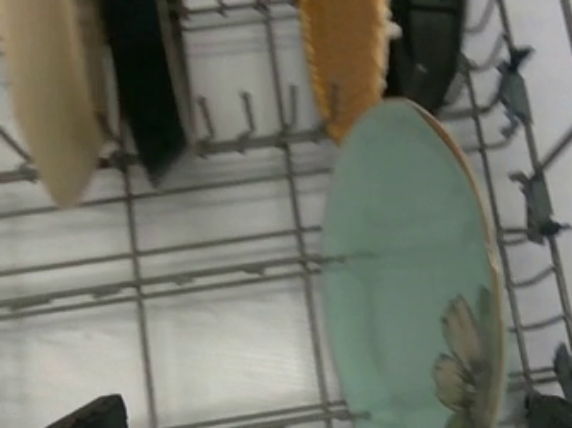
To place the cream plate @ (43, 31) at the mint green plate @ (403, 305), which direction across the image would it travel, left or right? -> right
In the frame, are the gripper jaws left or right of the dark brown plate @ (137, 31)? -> right
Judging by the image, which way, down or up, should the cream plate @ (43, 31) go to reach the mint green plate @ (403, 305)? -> down
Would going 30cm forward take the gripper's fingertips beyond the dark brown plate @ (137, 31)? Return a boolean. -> true
